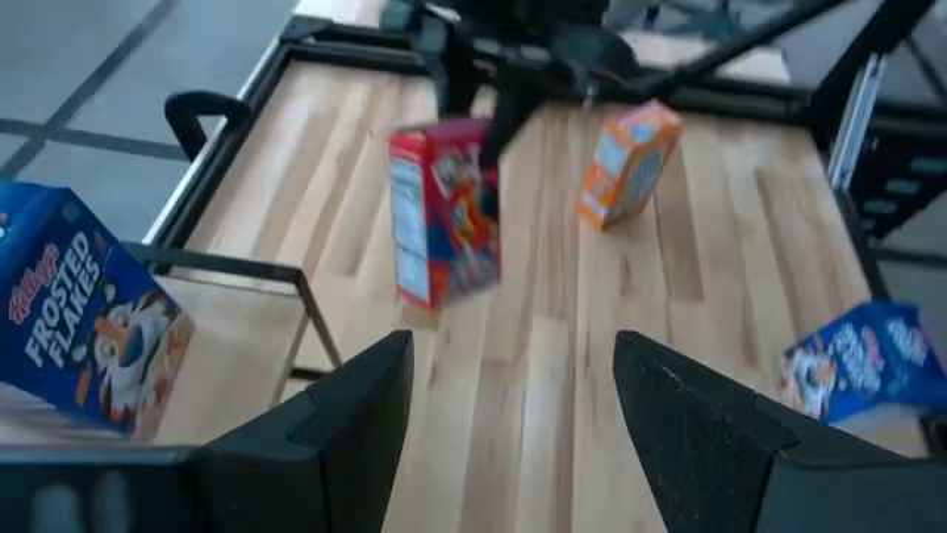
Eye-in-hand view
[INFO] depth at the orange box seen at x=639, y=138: 442 millimeters
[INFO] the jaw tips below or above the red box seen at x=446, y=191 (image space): Below
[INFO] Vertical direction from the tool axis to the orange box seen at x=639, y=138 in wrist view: Up
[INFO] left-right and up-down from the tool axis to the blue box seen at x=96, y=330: Left: 178 millimeters / down: 41 millimeters
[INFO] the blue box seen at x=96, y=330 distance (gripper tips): 204 millimeters
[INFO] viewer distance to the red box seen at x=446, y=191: 316 millimeters
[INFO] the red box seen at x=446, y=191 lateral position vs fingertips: Left: 31 millimeters
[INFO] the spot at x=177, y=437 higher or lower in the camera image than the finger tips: Lower
